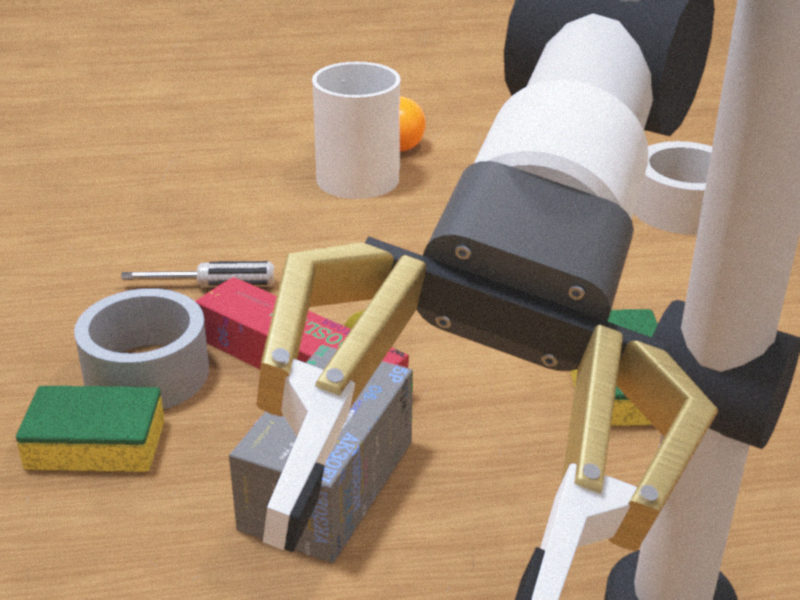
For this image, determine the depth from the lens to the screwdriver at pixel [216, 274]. 961 mm
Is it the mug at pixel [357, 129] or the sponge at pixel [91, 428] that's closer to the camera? the sponge
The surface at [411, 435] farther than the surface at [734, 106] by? 340 mm
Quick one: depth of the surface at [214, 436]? 814 mm
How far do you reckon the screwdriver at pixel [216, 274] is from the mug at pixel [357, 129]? 212 mm
